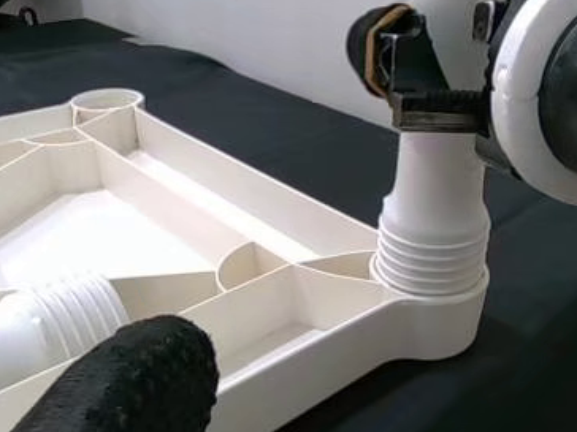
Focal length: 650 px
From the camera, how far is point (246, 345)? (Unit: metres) 0.298 meters
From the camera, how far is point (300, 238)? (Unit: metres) 0.386 meters
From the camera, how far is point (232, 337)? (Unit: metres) 0.292 meters
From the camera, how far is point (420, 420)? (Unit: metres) 0.254 meters
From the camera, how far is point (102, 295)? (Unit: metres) 0.285 meters
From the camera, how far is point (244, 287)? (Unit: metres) 0.290 meters
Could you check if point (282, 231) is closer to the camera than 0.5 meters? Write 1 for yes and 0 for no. 1
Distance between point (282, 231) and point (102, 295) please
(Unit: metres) 0.139 meters
